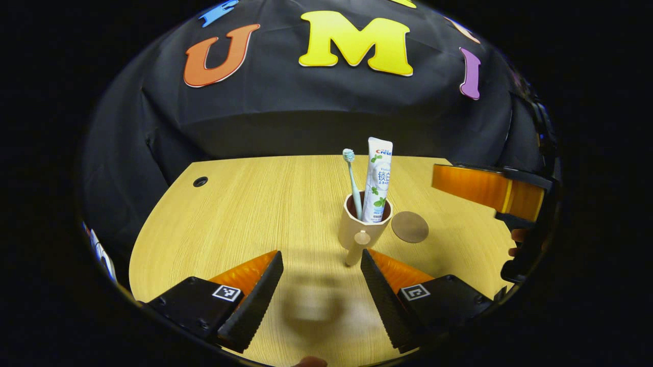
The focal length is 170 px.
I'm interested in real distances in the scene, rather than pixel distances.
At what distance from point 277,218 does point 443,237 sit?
0.364 metres

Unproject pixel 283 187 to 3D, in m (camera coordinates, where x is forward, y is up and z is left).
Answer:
(0.400, -0.001, 0.103)

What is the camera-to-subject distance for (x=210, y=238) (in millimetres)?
255

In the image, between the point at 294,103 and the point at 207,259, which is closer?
the point at 207,259

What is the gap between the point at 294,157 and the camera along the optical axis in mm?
534

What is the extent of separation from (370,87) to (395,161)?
11.85 inches

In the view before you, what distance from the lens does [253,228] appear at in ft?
0.955

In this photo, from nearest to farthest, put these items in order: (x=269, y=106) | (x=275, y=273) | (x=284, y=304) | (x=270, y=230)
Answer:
(x=275, y=273) < (x=284, y=304) < (x=270, y=230) < (x=269, y=106)

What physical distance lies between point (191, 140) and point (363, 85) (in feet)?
2.071

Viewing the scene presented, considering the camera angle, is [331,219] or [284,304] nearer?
[284,304]

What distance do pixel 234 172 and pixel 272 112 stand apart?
0.774 ft

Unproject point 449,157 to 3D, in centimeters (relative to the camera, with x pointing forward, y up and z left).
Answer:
(58.5, 16.0, -58.0)

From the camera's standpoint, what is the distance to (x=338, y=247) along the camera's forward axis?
26.9 cm

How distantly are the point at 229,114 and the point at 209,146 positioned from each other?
166mm

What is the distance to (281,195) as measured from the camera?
0.376 metres

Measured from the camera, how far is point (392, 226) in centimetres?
30.7

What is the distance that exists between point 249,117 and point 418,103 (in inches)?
21.95

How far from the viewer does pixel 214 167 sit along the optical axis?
1.537 feet

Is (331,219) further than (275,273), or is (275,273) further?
(331,219)

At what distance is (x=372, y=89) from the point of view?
0.395 m

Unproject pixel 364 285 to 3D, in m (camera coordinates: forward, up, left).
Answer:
(0.207, -0.174, -0.062)

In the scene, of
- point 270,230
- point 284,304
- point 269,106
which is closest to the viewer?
point 284,304

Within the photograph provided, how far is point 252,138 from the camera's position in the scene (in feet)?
1.576
